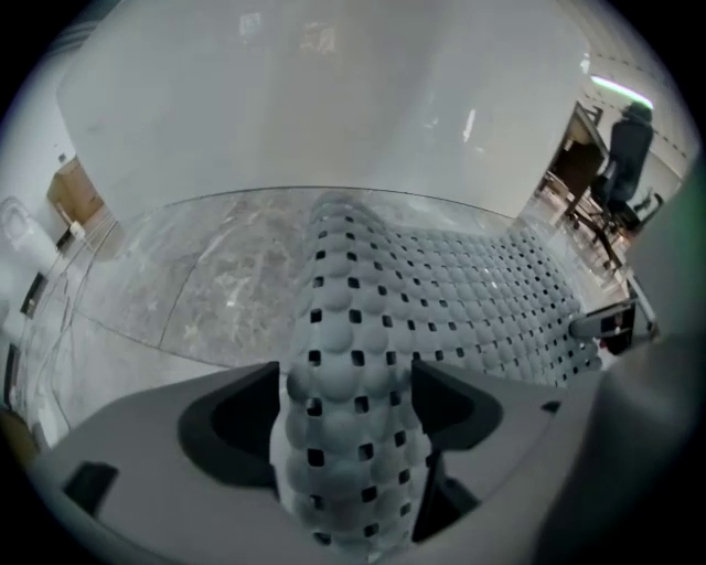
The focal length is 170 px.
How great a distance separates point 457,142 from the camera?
0.765 feet

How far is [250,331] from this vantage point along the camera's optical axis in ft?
0.48

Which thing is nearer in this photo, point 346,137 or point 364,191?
point 346,137

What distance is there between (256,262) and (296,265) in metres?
0.05

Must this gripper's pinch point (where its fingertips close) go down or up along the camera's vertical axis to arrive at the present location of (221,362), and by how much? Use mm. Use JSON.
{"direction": "down", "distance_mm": 22}

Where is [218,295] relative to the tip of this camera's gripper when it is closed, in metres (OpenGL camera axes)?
(-0.159, 0.039, -0.052)

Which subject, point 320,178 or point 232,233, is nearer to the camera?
point 232,233

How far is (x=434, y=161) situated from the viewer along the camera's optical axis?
268 millimetres

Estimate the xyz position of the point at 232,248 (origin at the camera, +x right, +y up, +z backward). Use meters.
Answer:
(-0.166, 0.047, -0.202)

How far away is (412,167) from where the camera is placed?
0.28 m

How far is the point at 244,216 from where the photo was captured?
0.25 meters

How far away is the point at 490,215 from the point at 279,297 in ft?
1.59

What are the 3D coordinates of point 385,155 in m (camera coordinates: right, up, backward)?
(0.065, 0.239, -0.265)

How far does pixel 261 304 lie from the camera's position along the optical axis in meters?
0.16

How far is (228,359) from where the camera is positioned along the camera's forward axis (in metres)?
0.13

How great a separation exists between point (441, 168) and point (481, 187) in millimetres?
118

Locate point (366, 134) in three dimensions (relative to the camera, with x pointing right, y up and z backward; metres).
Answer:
(0.028, 0.262, -0.236)

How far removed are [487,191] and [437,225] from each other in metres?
0.21

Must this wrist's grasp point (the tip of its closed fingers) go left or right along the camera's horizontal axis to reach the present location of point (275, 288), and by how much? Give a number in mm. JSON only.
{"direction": "left", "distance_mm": 91}

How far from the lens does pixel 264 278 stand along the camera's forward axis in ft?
0.59

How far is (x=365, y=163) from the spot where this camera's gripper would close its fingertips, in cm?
32.7

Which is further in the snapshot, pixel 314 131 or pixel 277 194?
pixel 277 194

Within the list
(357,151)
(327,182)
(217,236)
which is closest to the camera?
(217,236)

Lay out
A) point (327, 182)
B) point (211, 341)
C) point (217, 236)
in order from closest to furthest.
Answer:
1. point (211, 341)
2. point (217, 236)
3. point (327, 182)

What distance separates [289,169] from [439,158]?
0.30 metres

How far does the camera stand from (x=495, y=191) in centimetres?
29.8

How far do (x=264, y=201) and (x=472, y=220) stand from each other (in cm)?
42.0
